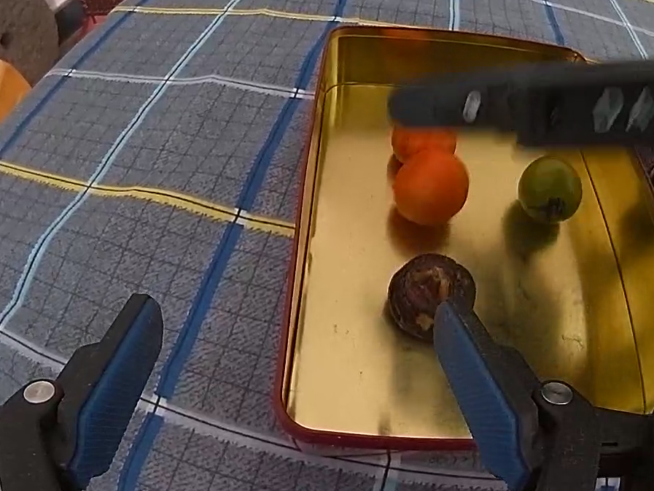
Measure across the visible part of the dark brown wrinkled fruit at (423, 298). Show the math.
Physical size ≈ 3.9 cm
Edges: (394, 322), (463, 266)
Apparent size = √((463 − 394)² + (322 − 266)²) = 89 px
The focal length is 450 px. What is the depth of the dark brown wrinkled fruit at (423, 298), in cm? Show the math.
Distance from the camera = focal length × physical size / apparent size = 450 × 3.9 / 89 = 19.7 cm
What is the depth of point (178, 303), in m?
0.211
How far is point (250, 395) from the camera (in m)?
0.179
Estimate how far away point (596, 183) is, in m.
0.232
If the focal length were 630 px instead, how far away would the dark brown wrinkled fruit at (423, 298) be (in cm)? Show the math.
Distance from the camera = focal length × physical size / apparent size = 630 × 3.9 / 89 = 27.6 cm
